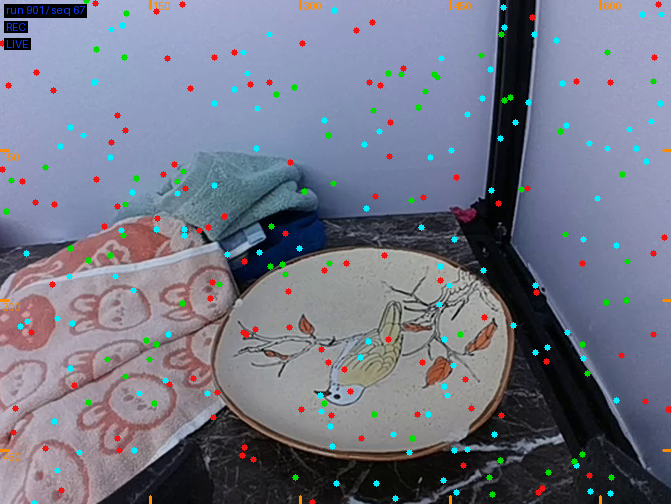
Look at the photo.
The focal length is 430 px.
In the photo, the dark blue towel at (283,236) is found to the left of the gripper.
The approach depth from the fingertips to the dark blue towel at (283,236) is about 275mm.
